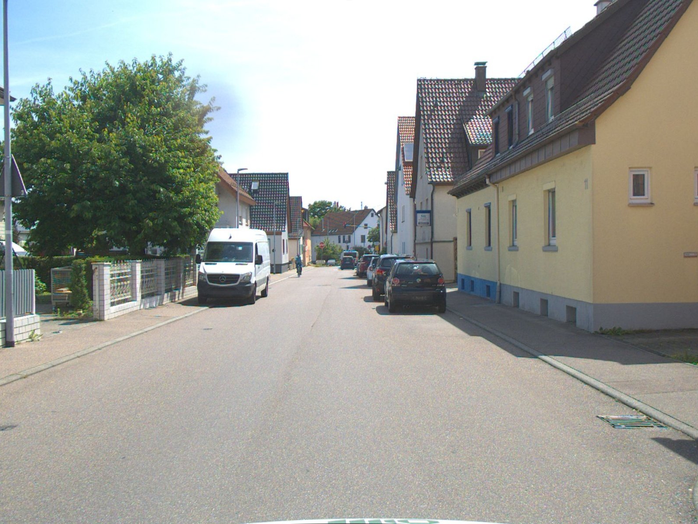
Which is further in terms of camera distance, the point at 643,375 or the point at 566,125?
the point at 566,125

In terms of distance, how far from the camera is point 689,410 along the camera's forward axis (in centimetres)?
684

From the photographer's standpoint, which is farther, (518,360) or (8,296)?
(8,296)

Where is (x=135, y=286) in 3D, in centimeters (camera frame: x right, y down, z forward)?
(-627, 69, 2066)

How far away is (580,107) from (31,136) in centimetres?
1827

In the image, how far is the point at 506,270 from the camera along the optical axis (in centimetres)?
2065

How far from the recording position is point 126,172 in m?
22.2

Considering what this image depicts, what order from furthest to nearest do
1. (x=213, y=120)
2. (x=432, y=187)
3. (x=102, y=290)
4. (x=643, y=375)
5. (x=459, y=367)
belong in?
(x=432, y=187) > (x=213, y=120) > (x=102, y=290) > (x=459, y=367) > (x=643, y=375)

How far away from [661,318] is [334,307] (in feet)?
34.0

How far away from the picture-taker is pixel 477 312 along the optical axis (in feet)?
59.9

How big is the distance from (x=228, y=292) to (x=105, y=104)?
287 inches

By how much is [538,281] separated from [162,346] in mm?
9186

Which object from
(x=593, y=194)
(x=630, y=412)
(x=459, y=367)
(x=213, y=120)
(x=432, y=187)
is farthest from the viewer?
(x=432, y=187)

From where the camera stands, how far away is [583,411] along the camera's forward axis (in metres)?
7.02

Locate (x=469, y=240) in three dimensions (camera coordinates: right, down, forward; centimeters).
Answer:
(459, -79, 2699)

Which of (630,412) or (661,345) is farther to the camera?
(661,345)

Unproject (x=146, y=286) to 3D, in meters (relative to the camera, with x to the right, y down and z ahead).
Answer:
(-6.38, 0.73, 22.23)

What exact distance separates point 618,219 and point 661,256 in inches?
41.5

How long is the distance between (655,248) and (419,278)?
7202 millimetres

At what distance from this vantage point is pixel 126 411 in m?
7.18

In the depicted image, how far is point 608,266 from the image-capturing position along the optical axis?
13414mm

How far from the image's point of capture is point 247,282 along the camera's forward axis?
2385 cm

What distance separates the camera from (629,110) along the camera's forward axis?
1335cm
